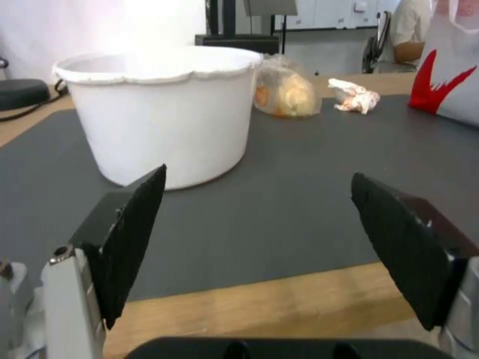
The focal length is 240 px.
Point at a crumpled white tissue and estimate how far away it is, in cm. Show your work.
Position in the image: (354, 96)
Opposite edges: (335, 93), (377, 103)
Apparent size = √((377 − 335)² + (103 − 93)²) = 43 px
True size ≈ 8.0 cm
Distance from the camera = focal length × true size / apparent size = 240 × 8.0 / 43 = 44.7 cm
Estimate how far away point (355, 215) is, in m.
0.230
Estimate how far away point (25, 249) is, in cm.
19.3
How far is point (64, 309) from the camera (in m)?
0.062
